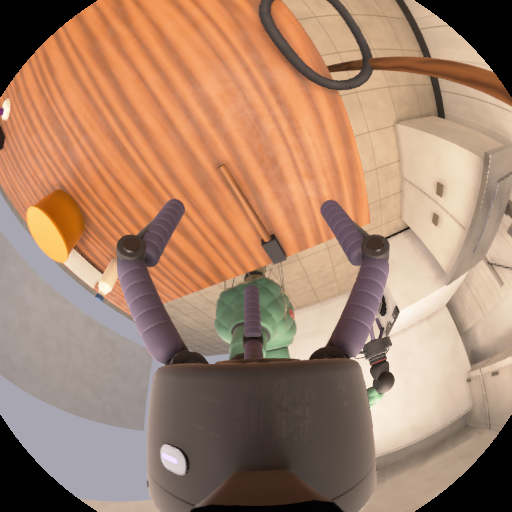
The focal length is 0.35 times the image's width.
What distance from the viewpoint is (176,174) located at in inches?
14.92

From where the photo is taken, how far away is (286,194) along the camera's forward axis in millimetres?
433

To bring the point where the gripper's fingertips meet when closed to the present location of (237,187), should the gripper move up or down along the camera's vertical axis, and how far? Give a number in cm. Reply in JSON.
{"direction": "up", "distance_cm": 14.7}

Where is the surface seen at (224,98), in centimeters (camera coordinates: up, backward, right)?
(32.0, -26.7, -6.4)

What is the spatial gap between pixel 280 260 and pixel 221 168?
31.8 centimetres

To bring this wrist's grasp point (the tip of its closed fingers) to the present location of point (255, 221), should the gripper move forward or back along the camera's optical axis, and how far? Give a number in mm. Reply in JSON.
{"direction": "forward", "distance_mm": 330}

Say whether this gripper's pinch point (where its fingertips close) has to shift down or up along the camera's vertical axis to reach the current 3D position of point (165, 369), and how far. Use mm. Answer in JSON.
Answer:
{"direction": "down", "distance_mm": 43}

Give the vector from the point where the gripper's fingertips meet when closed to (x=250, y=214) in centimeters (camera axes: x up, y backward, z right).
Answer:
(9.2, -31.6, -1.1)

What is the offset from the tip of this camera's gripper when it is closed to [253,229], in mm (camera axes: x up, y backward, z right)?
(63, -376, -5)

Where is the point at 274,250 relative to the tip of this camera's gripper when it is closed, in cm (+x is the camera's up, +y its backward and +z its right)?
(0.4, -39.3, 5.6)

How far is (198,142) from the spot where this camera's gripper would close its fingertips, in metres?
0.336

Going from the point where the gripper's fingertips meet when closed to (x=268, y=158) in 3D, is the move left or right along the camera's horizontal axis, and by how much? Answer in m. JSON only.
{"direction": "right", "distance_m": 0.031}

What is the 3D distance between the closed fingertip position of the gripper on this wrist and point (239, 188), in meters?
0.311

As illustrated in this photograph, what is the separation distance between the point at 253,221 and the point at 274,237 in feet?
0.267

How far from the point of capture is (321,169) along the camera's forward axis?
384 mm

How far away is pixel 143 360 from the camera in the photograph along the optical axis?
4.065 m

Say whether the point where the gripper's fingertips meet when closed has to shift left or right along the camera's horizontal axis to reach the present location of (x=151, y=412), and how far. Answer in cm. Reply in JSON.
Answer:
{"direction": "left", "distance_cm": 2.7}

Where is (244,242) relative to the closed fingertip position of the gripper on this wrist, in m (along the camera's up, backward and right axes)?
(0.029, -0.407, -0.032)

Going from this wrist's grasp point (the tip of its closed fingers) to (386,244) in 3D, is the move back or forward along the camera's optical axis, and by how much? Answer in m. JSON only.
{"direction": "back", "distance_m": 0.065}
